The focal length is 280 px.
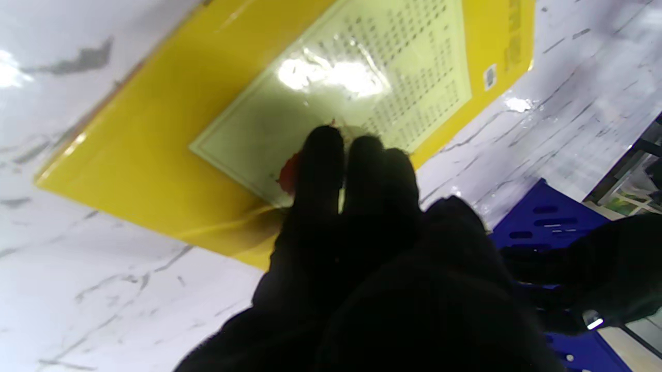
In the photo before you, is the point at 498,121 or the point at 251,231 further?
the point at 498,121

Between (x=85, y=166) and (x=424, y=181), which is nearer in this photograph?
(x=85, y=166)

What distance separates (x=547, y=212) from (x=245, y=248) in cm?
42.3

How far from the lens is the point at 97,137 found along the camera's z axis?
0.09m

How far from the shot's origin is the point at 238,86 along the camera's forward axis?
0.345ft

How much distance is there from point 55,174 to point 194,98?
0.05 m

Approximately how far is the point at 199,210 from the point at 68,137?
52mm

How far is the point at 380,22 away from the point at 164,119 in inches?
3.92

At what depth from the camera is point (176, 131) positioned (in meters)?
0.10

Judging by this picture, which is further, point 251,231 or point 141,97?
point 251,231

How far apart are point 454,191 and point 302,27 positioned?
22.7 cm

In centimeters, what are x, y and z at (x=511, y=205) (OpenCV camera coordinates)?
(27.5, 2.9, 40.8)

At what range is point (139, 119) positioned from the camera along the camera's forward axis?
0.302ft

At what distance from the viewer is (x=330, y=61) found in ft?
0.40

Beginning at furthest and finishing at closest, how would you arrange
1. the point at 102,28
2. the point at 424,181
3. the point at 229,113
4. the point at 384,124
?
the point at 424,181 > the point at 384,124 > the point at 229,113 > the point at 102,28

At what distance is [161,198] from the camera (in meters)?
0.11

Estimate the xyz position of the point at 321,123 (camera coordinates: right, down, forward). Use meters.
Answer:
(0.000, -0.030, 0.137)

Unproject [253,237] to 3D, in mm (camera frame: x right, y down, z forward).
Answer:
(-37, 28, 150)

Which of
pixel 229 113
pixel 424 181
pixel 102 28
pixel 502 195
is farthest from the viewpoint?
pixel 502 195

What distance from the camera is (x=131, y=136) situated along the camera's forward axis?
0.306 ft

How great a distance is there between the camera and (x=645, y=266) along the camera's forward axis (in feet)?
0.80

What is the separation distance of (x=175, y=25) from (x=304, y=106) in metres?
0.06

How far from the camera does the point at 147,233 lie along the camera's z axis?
11.3 centimetres
